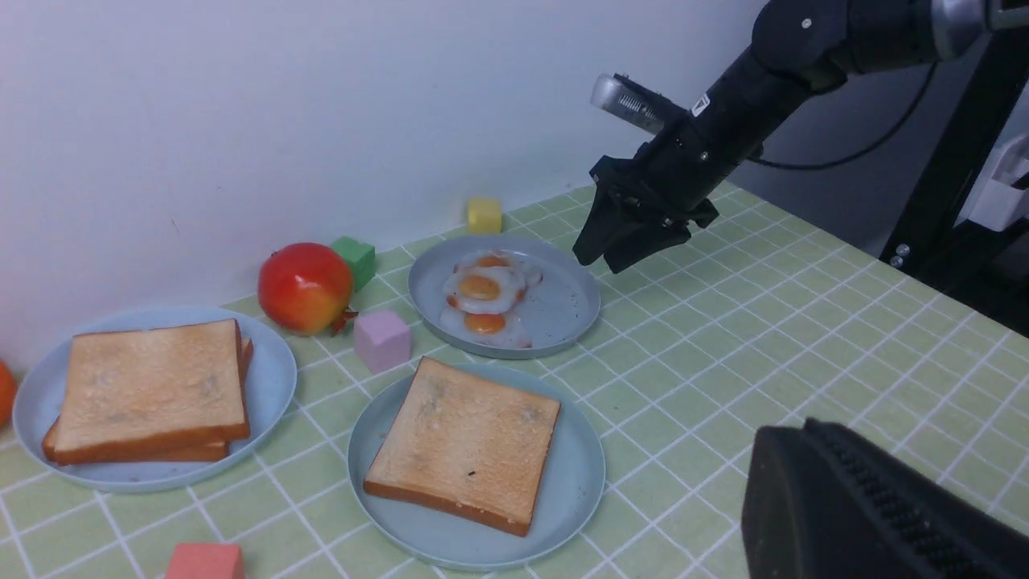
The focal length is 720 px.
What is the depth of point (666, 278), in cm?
84.2
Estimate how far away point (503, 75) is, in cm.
75.1
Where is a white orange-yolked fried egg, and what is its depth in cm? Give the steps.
Position in the image: (494, 330)
Opposite edges: (440, 324), (527, 332)
Size in pixels = sqrt((527 - 440)^2 + (332 - 324)^2) = 87 px
Actual size: about 8.5 cm
Distance = focal length * actual size / size in pixels = 720 * 8.5 / 87 = 70.3 cm
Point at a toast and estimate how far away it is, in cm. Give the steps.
Position in the image: (459, 463)
Opposite edges: (392, 424), (543, 466)
Size in pixels = sqrt((543 - 392)^2 + (466 - 424)^2) = 157 px
Actual size: about 11.3 cm
Distance = focal length * actual size / size in pixels = 720 * 11.3 / 157 = 51.8 cm
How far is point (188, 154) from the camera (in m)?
0.563
